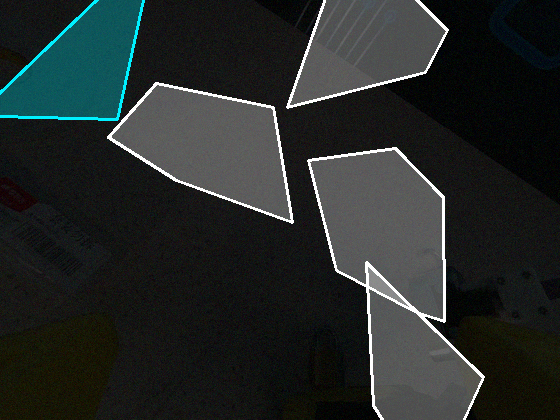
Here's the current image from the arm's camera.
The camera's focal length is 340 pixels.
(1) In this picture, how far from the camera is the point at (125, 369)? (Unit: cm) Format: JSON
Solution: {"result_cm": 18.6}
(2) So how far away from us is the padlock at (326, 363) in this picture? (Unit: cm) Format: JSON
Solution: {"result_cm": 23.3}
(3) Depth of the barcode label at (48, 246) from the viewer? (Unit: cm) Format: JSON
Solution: {"result_cm": 18.5}
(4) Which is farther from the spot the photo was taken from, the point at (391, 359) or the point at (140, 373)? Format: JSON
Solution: {"result": "point at (391, 359)"}
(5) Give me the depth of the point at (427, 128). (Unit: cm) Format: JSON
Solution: {"result_cm": 54.6}
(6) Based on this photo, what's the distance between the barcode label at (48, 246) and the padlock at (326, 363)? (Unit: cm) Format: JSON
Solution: {"result_cm": 18.6}
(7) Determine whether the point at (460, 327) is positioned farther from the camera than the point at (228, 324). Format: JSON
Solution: {"result": false}
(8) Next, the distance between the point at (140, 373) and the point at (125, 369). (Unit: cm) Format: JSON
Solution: {"result_cm": 0.8}
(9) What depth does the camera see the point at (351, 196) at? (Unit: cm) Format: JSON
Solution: {"result_cm": 36.0}
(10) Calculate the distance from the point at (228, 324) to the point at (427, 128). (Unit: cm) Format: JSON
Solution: {"result_cm": 46.8}
